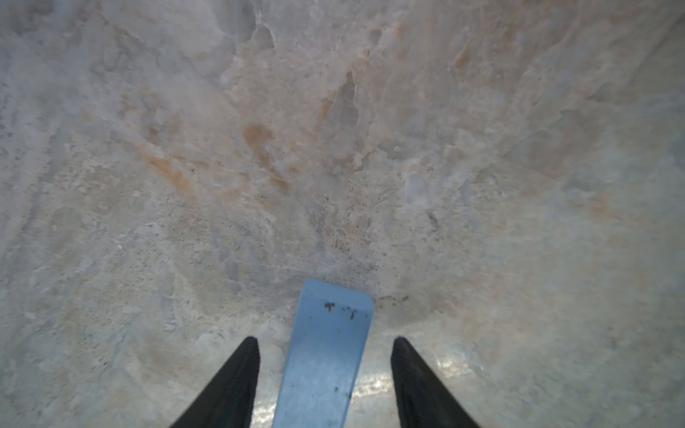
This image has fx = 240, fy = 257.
[INFO] wrist-cam fingertip alignment to the light blue block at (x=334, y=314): 0.2 centimeters to the right, 1.3 centimeters up
[INFO] the light blue block camera range: 9.3 centimeters
